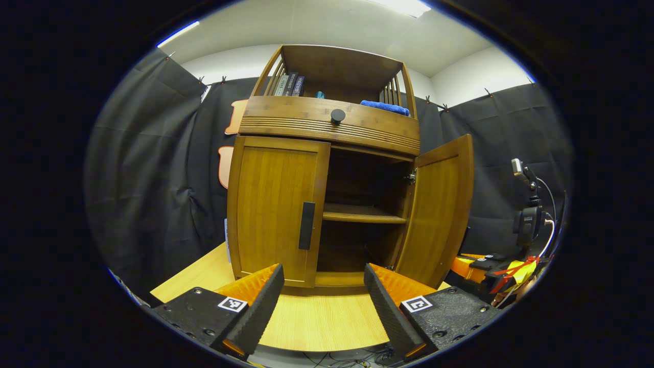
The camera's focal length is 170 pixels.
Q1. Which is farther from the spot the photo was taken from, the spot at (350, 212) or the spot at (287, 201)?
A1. The spot at (350, 212)

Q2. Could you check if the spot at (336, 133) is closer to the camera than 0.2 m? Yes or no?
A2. No

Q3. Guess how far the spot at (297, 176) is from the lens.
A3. 0.413 m

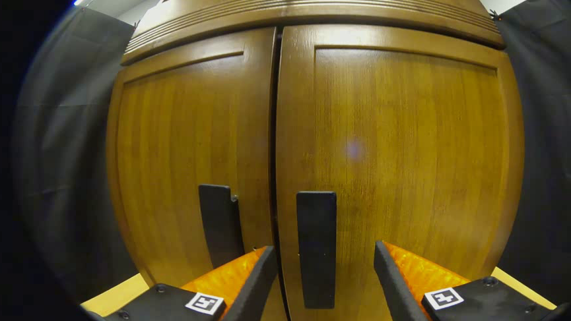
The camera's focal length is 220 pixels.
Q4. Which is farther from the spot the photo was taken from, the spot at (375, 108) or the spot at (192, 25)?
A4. The spot at (192, 25)

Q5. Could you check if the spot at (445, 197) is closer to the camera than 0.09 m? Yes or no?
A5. No

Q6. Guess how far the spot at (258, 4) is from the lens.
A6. 0.187 m

